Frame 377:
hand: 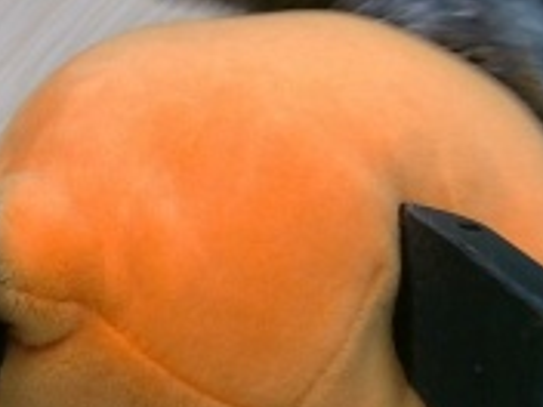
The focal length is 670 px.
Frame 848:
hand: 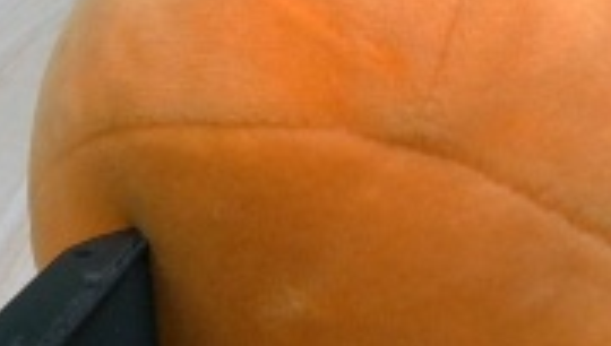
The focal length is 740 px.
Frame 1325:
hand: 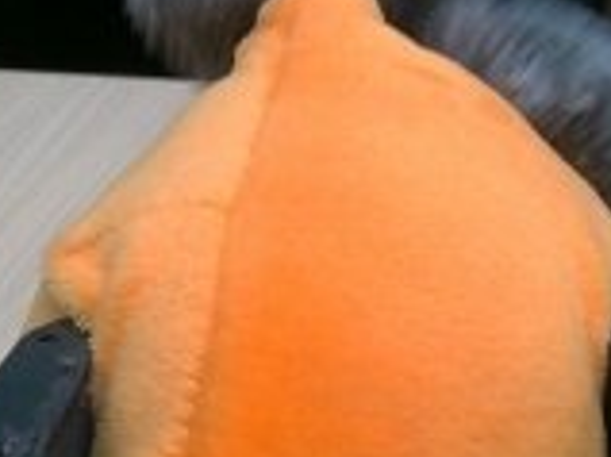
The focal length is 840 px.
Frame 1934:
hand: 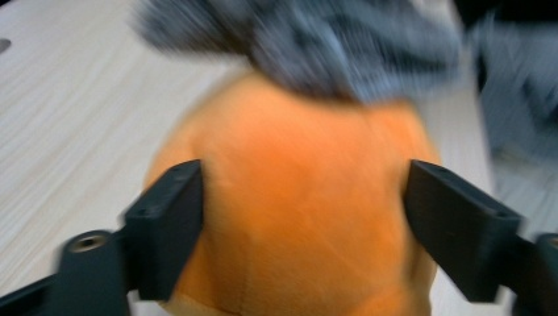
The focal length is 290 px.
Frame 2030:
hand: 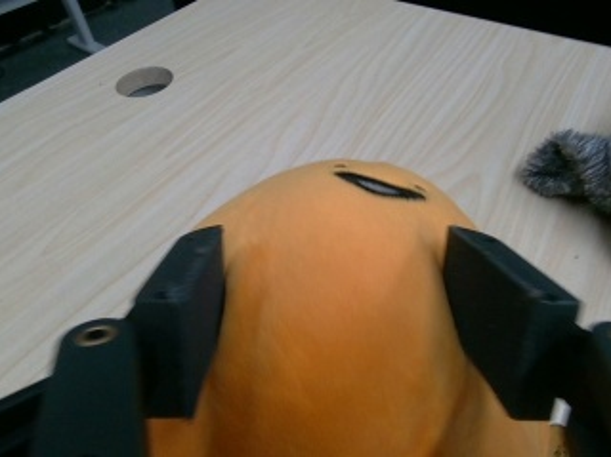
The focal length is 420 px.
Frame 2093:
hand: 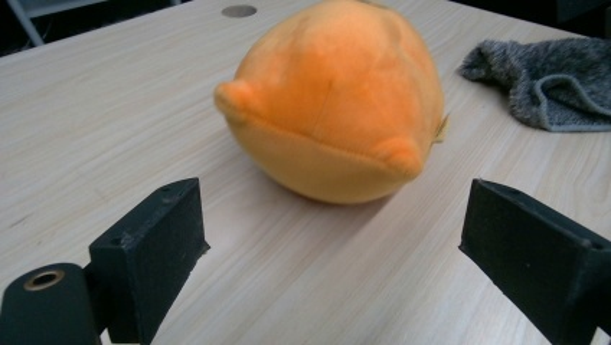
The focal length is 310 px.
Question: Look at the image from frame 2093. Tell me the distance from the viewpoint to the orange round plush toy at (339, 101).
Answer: 142 mm.

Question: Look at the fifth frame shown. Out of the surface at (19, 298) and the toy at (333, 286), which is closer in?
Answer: The toy at (333, 286).

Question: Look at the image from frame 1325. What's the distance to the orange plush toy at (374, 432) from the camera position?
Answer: 70 mm.

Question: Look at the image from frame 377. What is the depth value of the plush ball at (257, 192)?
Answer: 86 mm.

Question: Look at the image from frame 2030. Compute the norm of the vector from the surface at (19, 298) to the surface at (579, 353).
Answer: 251 mm.

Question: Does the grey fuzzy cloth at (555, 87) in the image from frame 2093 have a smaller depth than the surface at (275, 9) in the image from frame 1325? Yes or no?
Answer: No.

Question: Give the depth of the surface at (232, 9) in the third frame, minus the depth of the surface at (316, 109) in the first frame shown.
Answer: 49 mm.

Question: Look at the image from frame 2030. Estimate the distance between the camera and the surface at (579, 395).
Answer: 67 mm.

